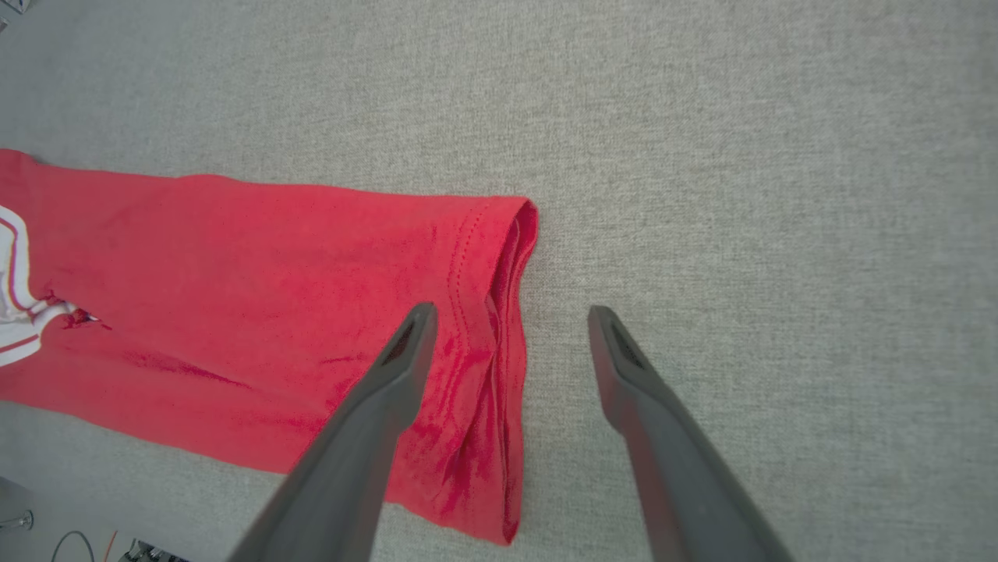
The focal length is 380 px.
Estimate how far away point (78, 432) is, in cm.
24.2
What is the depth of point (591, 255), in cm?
14.5
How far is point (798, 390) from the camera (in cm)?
12.3
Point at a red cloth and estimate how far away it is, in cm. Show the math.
Pixel: (247, 286)
Edges: (247, 466), (273, 185)
Apparent size = sqrt((273 - 247)^2 + (466 - 185)^2) = 282 px
True size: about 13.7 cm
Depth = focal length * true size / apparent size = 380 * 13.7 / 282 = 18.5 cm
